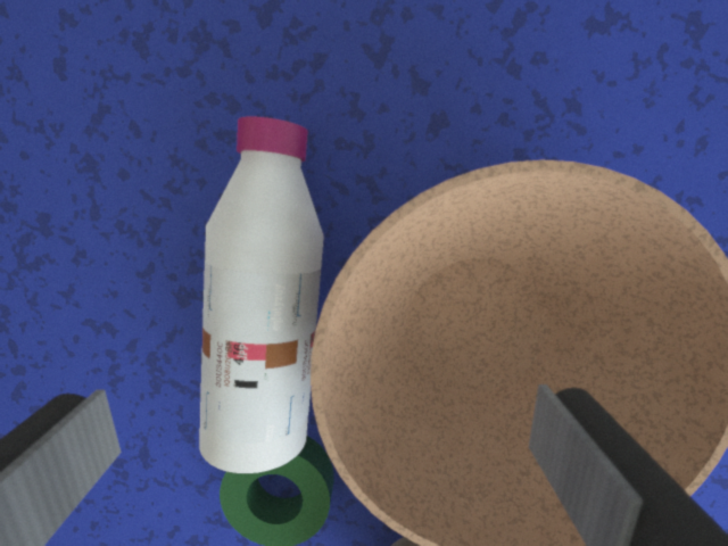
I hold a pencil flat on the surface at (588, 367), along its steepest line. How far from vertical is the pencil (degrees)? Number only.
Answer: 42
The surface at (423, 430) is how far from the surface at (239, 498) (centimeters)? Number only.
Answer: 11.2
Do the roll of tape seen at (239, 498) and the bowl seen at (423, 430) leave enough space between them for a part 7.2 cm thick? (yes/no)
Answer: No.
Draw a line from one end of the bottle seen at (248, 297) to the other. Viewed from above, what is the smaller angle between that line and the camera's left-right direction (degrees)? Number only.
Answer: 84
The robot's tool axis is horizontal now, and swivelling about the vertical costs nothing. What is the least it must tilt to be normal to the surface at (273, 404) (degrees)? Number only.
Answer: 58
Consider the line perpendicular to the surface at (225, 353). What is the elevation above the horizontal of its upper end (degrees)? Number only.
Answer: 74
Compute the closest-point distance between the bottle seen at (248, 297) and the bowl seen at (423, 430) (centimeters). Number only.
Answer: 1.5
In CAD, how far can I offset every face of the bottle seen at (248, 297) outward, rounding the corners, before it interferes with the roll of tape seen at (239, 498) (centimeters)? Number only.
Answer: 1.2
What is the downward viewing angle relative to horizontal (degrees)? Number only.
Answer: 80
